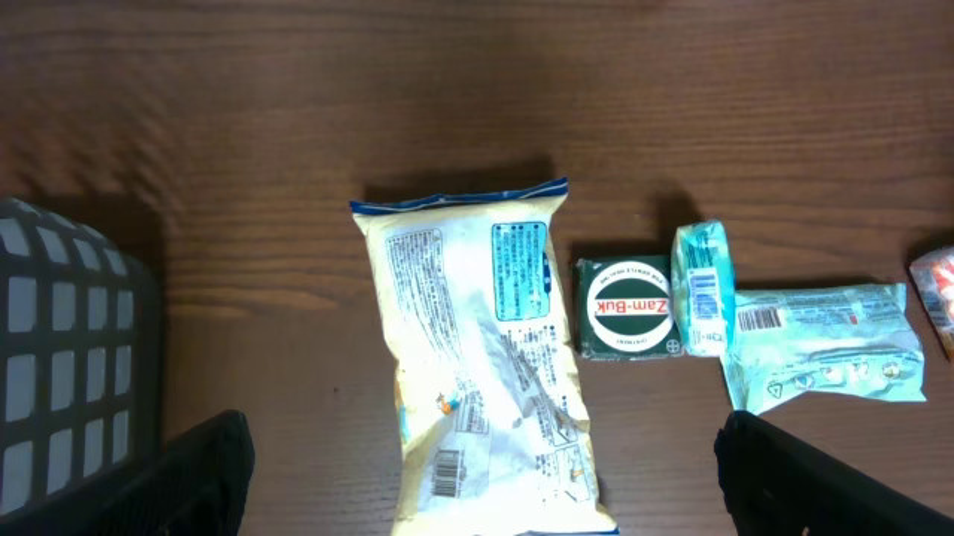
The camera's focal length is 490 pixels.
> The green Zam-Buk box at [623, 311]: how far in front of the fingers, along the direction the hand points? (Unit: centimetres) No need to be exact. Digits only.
18
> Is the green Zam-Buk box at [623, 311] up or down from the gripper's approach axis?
down
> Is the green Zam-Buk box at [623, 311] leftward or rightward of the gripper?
right
